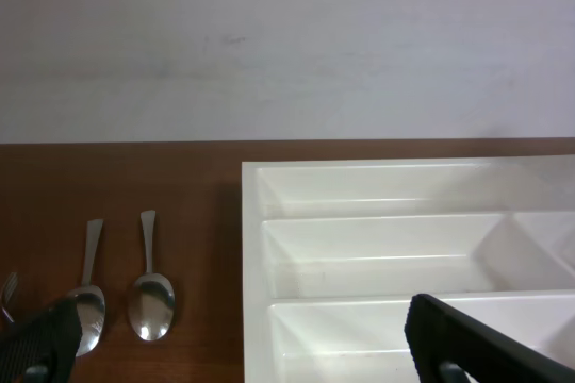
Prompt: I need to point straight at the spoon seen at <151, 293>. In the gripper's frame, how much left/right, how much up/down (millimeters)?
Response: left: 83 mm, down: 141 mm

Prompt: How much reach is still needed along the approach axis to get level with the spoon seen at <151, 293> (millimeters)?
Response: 162 mm

